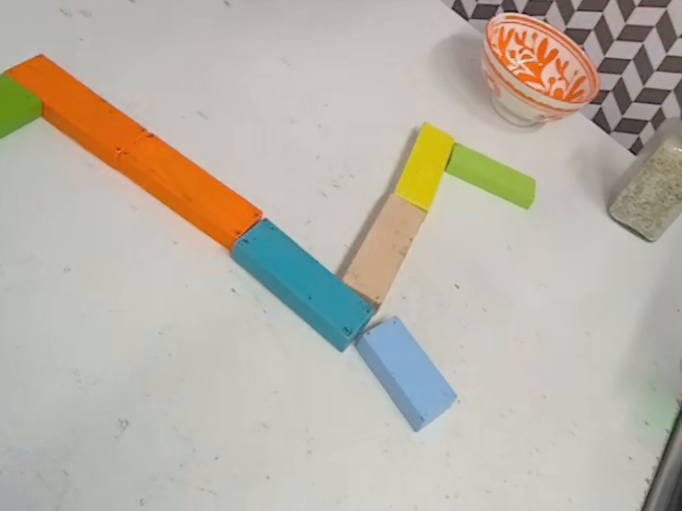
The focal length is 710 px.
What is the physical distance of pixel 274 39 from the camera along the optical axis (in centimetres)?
58.5

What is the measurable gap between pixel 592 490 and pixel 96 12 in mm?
461

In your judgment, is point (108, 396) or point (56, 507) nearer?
point (56, 507)

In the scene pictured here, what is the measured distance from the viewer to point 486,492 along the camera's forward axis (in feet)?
1.35

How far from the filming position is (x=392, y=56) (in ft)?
2.04

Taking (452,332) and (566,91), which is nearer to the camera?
(452,332)

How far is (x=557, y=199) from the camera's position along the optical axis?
0.58 metres

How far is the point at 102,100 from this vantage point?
467mm

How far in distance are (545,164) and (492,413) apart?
245 millimetres

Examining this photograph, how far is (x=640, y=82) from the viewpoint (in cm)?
68.0

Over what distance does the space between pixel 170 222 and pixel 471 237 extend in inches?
8.50

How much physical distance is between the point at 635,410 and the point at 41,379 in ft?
1.18

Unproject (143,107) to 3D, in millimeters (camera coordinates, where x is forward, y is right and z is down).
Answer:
(495, -132, -97)

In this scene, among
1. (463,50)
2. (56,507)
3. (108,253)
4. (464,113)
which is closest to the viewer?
(56,507)

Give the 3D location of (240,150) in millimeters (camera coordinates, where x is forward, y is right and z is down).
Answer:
(500, -66, -70)

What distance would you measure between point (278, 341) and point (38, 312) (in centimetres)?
12.7

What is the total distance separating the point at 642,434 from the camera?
1.532 ft

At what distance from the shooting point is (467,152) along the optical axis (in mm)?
562

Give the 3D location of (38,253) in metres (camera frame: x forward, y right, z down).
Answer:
(0.408, -0.163, -0.003)

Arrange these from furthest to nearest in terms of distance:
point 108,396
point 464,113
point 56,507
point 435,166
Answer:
point 464,113, point 435,166, point 108,396, point 56,507

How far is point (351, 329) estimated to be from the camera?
428 mm

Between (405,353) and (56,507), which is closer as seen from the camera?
(56,507)

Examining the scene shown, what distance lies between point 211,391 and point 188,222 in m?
0.10
